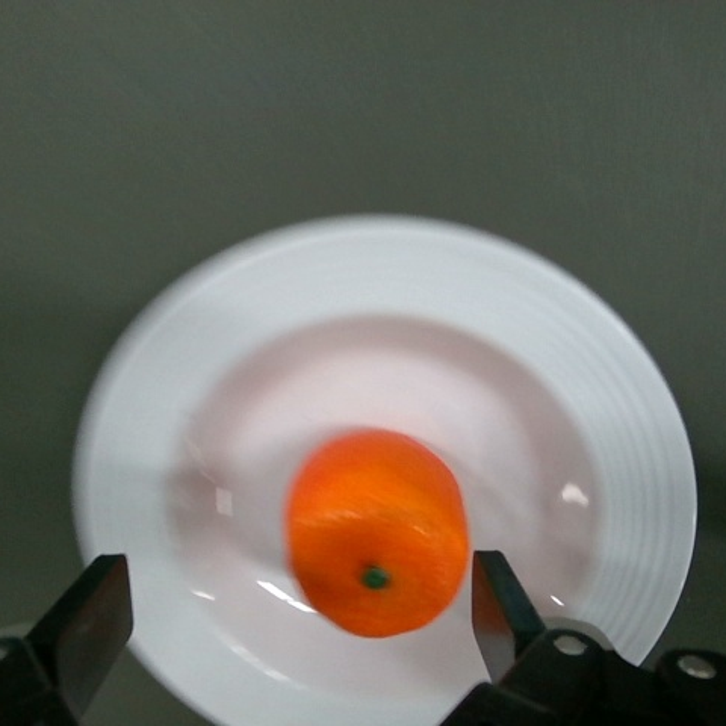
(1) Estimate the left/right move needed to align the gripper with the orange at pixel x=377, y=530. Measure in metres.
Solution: 0.022 m right
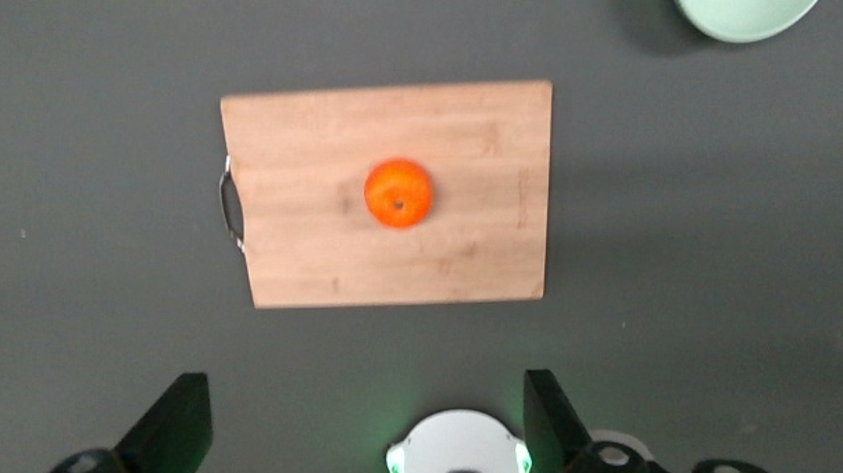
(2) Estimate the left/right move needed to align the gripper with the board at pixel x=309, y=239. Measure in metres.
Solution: 0.092 m left
